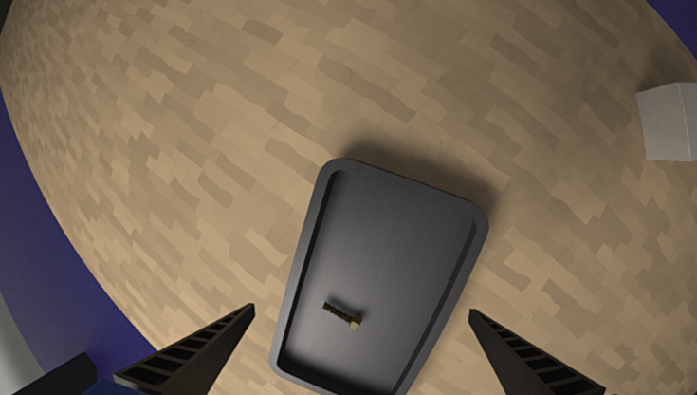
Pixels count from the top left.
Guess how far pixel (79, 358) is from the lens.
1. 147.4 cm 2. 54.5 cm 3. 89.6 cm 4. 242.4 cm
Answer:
1
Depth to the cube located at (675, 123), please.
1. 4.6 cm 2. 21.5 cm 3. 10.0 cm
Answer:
3
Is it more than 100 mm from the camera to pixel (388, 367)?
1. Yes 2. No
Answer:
1
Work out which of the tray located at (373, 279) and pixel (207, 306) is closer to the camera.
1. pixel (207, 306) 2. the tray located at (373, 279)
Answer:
2
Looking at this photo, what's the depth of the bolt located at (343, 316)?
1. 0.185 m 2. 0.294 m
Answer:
1
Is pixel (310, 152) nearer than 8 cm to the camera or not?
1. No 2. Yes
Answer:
1
